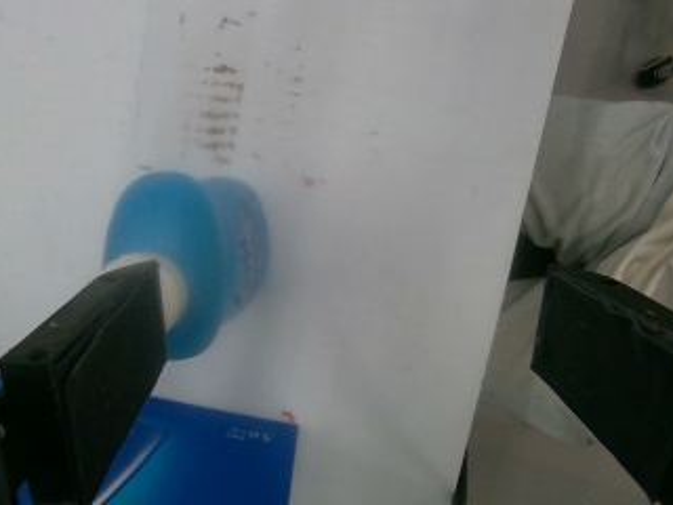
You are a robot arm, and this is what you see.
distance from camera to the spot at pixel (238, 68)	0.333 m
the spot at pixel (303, 57) camera range	0.334 m
the spot at pixel (472, 150) / the spot at pixel (207, 146) distance	0.198 m
Euclidean the spot at pixel (303, 57)–the spot at pixel (238, 68)	0.049 m
distant one of the spot at pixel (207, 146), the spot at pixel (108, 283)	the spot at pixel (207, 146)
